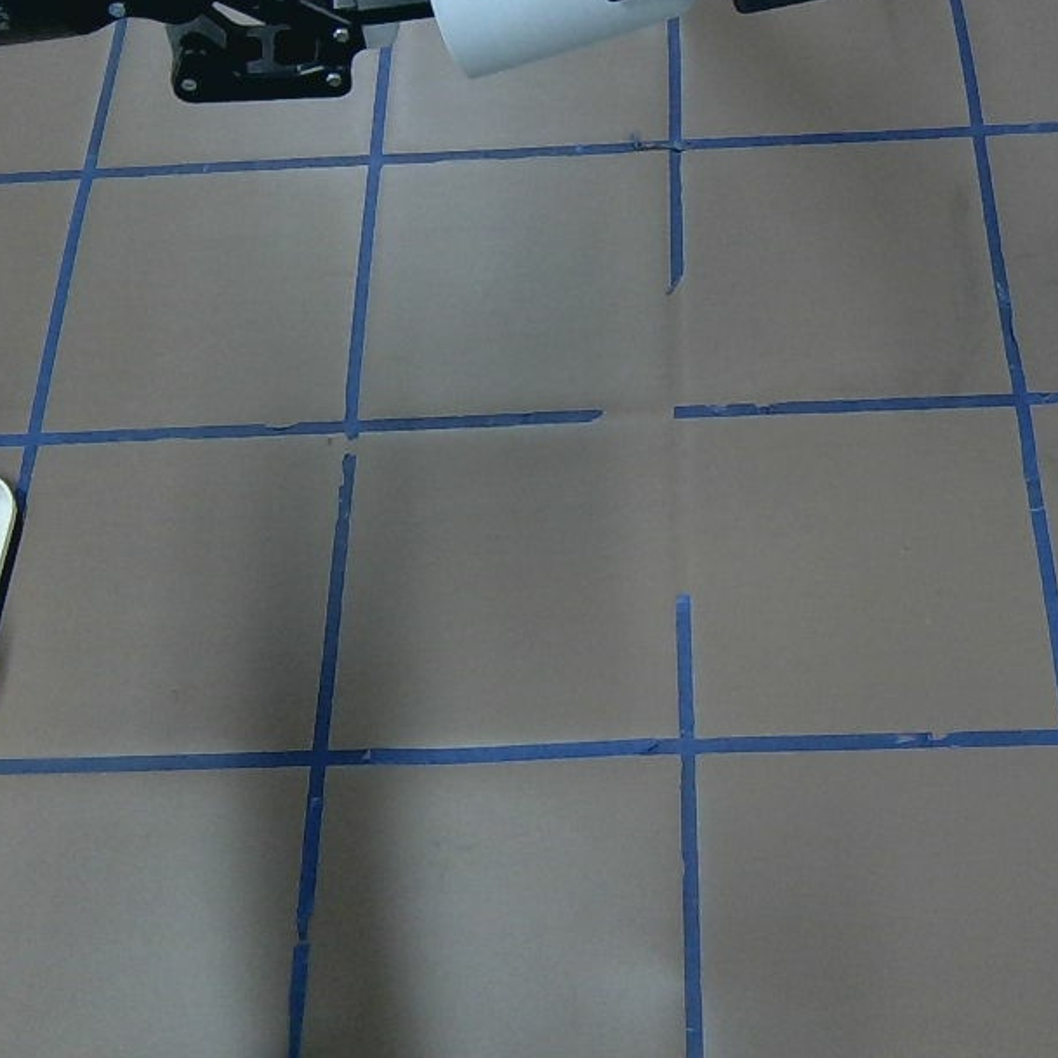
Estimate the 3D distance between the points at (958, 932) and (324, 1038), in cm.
38.5
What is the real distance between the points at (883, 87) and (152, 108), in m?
0.617
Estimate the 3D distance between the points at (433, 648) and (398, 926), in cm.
17.5
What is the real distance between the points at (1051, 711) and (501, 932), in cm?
37.3
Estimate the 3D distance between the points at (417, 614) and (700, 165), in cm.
41.6
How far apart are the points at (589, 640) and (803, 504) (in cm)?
17.6
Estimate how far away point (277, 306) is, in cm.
94.5
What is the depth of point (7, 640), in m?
0.837
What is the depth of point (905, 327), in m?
0.903
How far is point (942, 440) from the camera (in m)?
0.864
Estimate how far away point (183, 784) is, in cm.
79.6
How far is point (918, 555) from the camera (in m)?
0.831
